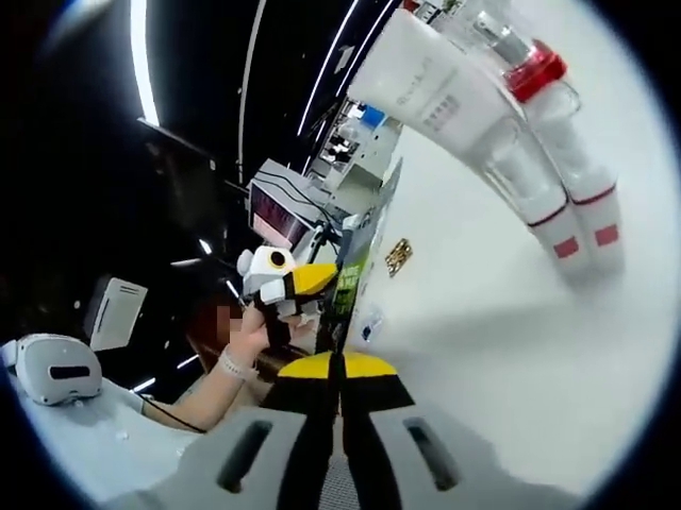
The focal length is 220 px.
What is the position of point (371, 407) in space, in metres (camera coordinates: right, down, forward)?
(0.012, 0.053, 0.064)

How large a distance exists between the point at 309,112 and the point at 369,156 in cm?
314.0

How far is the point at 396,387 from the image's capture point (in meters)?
0.076

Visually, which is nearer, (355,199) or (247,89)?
(247,89)

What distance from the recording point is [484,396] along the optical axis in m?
0.116

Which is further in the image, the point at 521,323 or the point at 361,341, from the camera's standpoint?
the point at 361,341

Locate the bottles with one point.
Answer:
(552, 160)

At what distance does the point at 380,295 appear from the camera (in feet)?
1.264

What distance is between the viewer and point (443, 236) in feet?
0.948

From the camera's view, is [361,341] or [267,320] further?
[361,341]

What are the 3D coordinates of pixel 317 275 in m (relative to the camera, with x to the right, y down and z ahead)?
(-0.019, 0.020, 0.206)

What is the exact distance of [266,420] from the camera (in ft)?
0.172

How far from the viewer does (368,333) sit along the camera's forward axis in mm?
352

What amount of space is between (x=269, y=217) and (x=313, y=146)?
222.51 inches

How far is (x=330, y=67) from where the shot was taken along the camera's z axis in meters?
3.874

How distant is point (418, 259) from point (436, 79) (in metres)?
0.278

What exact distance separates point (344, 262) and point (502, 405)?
0.581 ft

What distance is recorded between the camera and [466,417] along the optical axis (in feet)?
0.389
